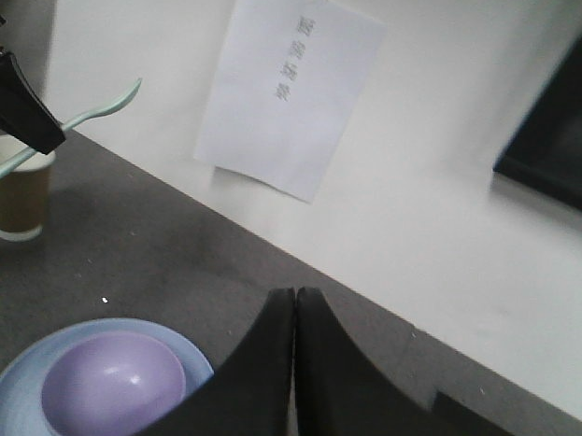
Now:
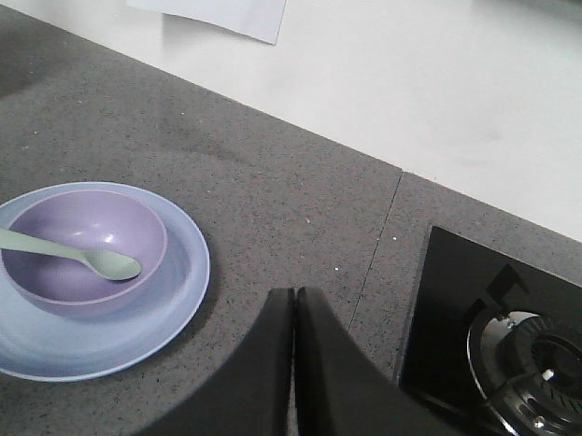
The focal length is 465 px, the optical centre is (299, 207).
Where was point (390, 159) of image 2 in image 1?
[403, 313]
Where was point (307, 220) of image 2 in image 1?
hidden
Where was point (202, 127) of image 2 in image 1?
[233, 265]
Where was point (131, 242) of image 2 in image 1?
[152, 383]
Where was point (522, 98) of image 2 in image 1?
[527, 281]
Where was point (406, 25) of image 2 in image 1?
[422, 204]
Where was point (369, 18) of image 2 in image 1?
[390, 193]
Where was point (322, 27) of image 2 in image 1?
[349, 194]
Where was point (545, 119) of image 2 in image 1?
[548, 303]
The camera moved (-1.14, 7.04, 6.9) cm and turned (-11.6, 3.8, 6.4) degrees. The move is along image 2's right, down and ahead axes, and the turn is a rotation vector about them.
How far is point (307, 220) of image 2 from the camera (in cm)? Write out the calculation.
Same point in image 1: hidden, so can't triangulate
Estimated depth ≈ 56.0 cm
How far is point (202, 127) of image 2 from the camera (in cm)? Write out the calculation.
Same point in image 1: (233, 265)
Lens distortion: small
Without the rotation = (233, 265) rotated by (11.6, -3.8, -6.4) degrees = (203, 180)
Shift in y = 180 - 127 = 53 px
Pixels from centre = 180 - 207 = -27 px
Depth = (focal length × move down - pixels from centre × move ahead) / shift = (465 × 7.04 - (-27) × 6.9) / 53 = (3273.6 - (-186.3)) / 53 = 3459.9 / 53 = 65.3 cm
